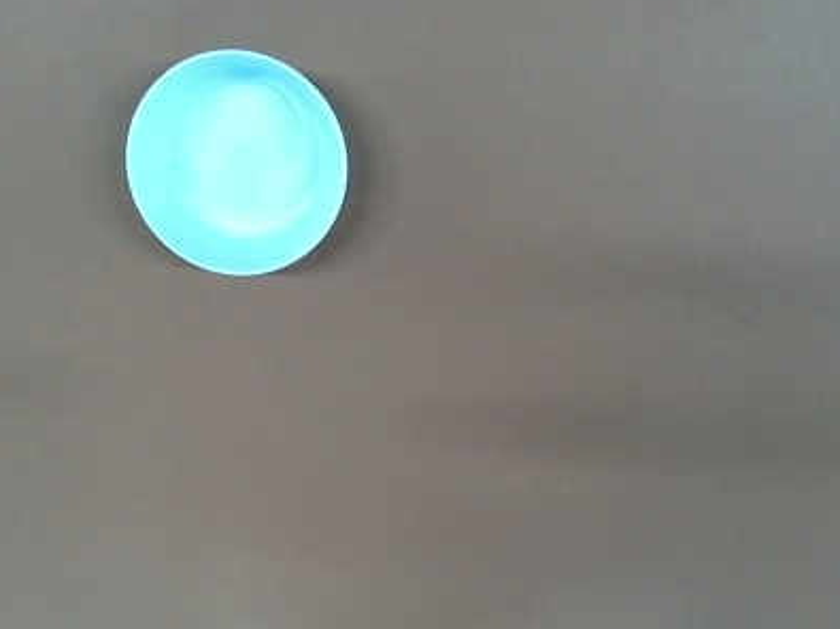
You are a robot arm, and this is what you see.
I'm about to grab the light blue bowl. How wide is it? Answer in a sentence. In reality, the light blue bowl is 12.3 cm wide.
